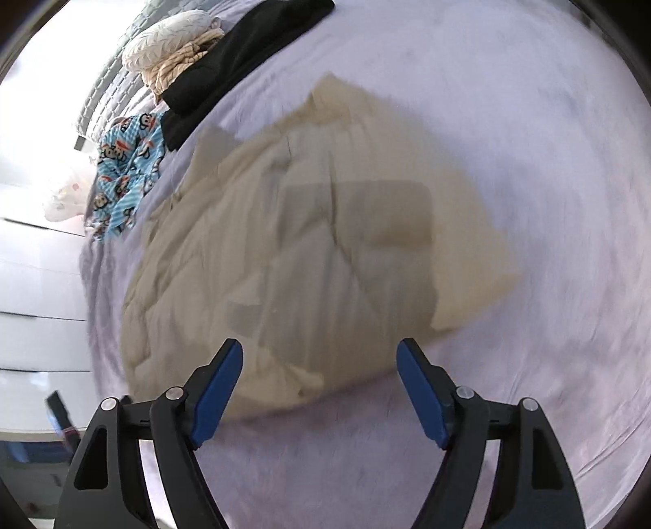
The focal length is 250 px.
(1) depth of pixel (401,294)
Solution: 15.4 cm
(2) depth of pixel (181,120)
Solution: 41.8 cm
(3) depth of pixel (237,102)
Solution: 35.9 cm
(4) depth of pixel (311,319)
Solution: 18.1 cm
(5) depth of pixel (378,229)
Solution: 15.9 cm
